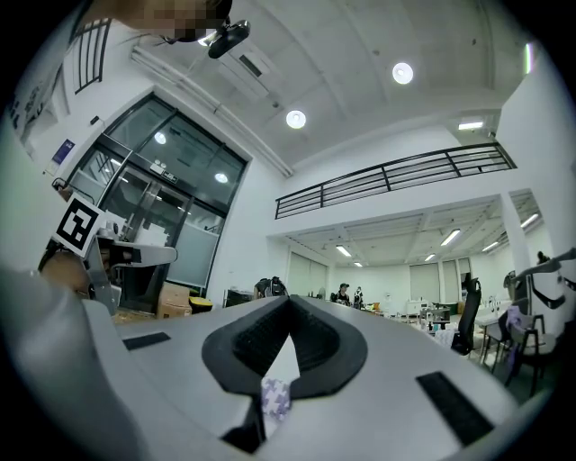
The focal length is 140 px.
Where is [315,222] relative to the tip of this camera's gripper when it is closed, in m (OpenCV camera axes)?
(0.574, -0.187, 2.993)

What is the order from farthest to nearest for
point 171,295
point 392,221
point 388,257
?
point 388,257
point 392,221
point 171,295

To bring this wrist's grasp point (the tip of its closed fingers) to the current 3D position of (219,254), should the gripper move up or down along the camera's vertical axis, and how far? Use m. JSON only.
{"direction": "down", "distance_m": 0.556}

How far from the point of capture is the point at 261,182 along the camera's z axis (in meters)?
4.210

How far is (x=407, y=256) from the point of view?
14.194ft

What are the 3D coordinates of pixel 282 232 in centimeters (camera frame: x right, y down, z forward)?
(-23.8, 11.3, 370.4)

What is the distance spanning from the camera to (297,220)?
3.489 m

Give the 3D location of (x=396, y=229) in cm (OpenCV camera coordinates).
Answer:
(258.7, 1.3, 284.7)

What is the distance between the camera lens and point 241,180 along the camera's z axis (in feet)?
12.630

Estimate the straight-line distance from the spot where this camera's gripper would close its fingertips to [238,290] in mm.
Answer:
3048

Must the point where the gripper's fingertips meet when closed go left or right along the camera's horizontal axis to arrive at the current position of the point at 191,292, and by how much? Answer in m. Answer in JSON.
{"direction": "left", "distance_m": 2.287}

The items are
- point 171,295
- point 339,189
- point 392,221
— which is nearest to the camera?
point 171,295

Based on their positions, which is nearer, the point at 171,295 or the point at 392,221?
the point at 171,295

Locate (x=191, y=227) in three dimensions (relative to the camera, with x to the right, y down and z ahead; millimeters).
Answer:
(-2327, -30, 2766)

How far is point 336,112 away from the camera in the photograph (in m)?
3.469

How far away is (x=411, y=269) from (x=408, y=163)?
5.120 metres

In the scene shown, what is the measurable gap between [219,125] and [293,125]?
2.173 m

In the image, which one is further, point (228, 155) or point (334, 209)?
point (228, 155)

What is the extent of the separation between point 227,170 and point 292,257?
366.0cm

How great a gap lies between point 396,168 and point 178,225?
16.403 feet

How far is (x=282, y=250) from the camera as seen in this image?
453.4cm

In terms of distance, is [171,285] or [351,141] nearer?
[171,285]

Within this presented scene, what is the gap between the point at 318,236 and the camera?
13.461ft

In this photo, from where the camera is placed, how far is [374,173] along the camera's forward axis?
276.1cm

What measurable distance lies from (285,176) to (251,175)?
154.8cm

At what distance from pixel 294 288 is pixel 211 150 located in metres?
5.303

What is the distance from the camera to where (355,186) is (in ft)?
9.716
